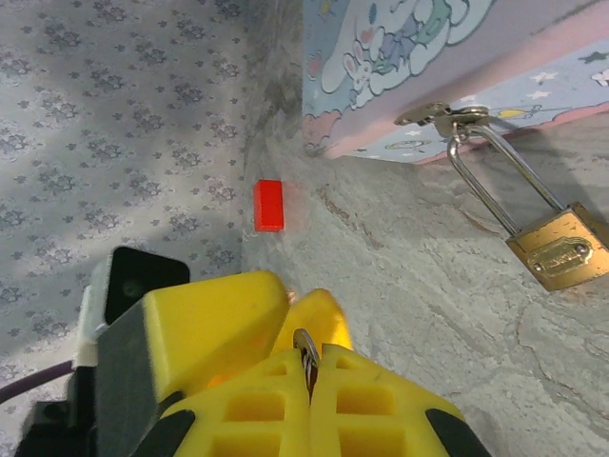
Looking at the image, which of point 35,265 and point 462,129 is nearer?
point 462,129

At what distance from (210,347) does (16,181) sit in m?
0.640

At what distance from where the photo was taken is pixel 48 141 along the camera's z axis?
57.9 centimetres

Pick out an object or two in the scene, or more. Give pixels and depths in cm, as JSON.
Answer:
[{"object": "key", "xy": [304, 343], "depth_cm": 9.0}]

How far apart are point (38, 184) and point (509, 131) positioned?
0.653m

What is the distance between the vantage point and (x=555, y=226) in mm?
132

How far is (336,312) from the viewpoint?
0.119 m

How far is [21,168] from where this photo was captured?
1.856 feet

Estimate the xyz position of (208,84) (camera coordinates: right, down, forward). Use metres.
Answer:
(-0.177, -0.264, 0.676)

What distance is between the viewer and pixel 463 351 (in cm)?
19.5

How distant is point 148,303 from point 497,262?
0.511 ft

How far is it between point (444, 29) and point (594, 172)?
0.083m

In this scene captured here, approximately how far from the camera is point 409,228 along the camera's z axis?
23.9cm

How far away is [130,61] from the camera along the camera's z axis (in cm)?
62.7

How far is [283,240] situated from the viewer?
459 mm

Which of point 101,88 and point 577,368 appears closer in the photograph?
point 577,368

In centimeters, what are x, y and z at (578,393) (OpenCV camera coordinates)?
(10.6, 6.4, 14.3)

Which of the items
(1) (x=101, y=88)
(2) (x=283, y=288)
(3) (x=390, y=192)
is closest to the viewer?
(2) (x=283, y=288)
